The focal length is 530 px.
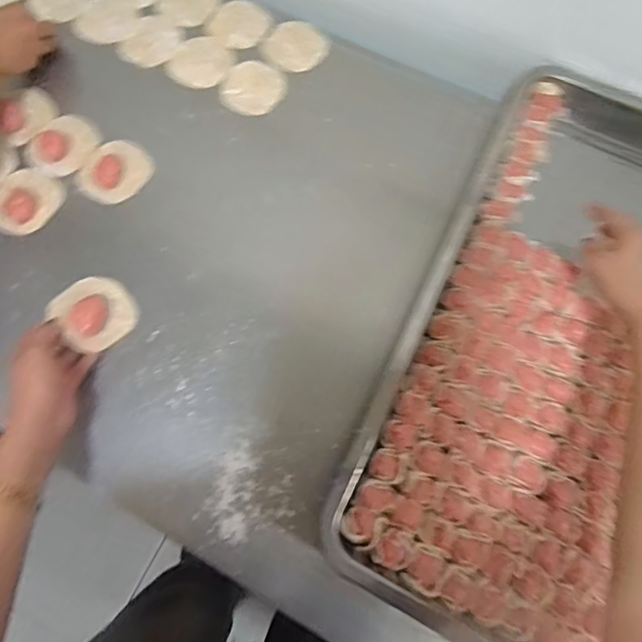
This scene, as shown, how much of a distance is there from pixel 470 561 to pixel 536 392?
0.542ft

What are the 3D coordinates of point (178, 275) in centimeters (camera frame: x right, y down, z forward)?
(-15.8, -5.2, 57.9)

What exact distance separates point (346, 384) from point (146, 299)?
0.233 metres

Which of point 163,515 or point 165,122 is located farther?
point 165,122

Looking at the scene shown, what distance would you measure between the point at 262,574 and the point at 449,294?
1.061 feet

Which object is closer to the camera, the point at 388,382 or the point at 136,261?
the point at 388,382

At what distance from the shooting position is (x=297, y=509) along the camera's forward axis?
53.9cm

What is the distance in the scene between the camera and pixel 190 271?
582 mm

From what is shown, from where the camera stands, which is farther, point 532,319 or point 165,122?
point 165,122

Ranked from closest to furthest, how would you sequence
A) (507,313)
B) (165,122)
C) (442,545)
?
(442,545) → (507,313) → (165,122)

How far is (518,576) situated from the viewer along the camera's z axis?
1.650 ft

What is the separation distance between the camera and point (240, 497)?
54.0 cm

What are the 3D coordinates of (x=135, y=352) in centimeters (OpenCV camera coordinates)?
(-19.5, 2.9, 56.0)

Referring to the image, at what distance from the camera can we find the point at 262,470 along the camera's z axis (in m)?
0.544

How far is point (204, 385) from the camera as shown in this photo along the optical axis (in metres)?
0.561

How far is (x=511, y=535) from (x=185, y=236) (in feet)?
1.428

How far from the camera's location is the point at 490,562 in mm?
504

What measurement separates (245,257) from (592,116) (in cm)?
51.9

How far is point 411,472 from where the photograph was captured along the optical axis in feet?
1.702

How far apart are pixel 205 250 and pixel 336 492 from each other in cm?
28.4

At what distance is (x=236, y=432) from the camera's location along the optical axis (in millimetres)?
552

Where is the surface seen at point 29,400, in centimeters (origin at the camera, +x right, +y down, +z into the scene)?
(-24.8, 6.5, 45.9)

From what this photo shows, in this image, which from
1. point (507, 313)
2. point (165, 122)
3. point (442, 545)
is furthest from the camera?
point (165, 122)
